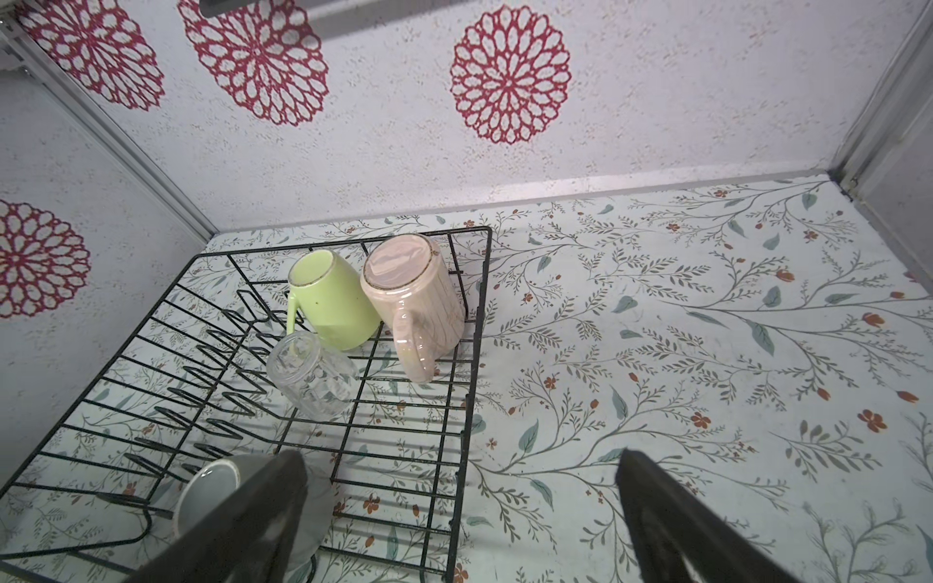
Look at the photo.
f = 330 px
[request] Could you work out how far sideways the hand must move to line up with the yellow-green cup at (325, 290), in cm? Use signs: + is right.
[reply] -15.6
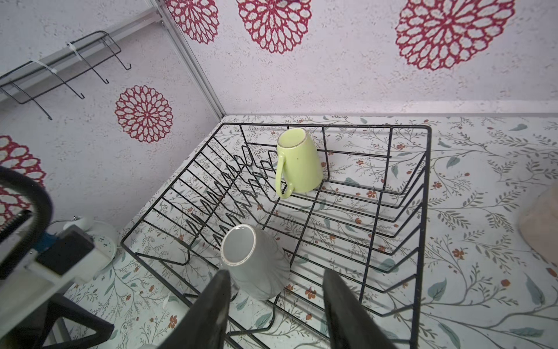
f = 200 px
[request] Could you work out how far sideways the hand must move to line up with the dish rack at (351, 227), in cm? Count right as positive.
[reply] 13.3
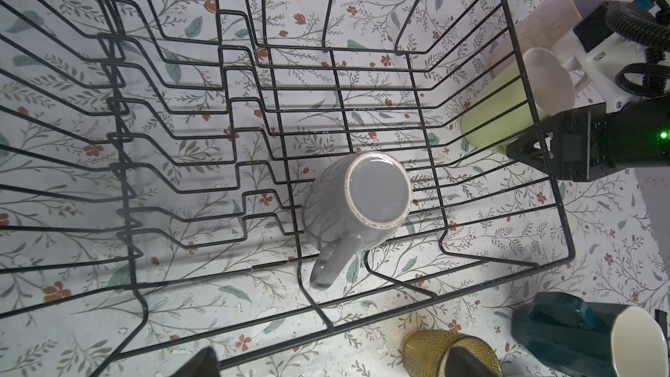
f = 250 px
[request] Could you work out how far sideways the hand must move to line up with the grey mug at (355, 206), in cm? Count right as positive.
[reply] 1.0
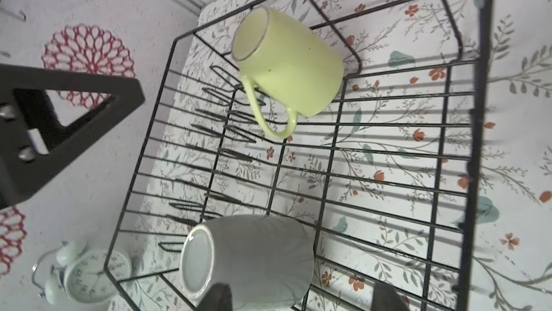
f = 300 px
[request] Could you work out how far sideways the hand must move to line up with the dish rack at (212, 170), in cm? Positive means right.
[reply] -14.4
